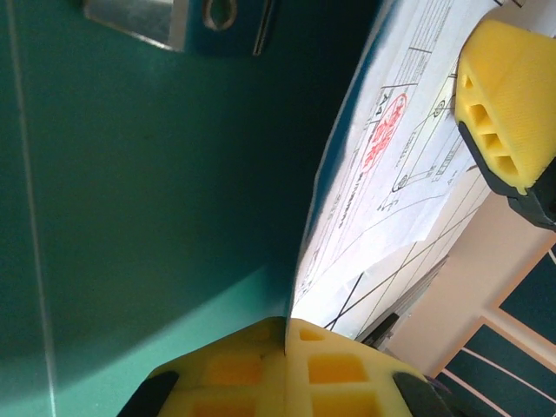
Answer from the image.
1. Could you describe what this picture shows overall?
Yellow gripper fingers with dark parts reach in from the bottom, close to the edge of some papers beside a dark green surface. The papers have printed text and a red mark, and another yellow and black gripper tip is at the upper right. A pale orange or pink frame-like object sits on the right, and part of a metal piece shows at the top.
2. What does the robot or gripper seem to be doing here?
It seems to be handling papers, with its yellow fingers at their edge.
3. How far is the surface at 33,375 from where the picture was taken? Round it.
7 cm.
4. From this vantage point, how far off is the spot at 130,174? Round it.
6 cm.
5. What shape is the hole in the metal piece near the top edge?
Round
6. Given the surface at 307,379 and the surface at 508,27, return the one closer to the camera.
The surface at 307,379.
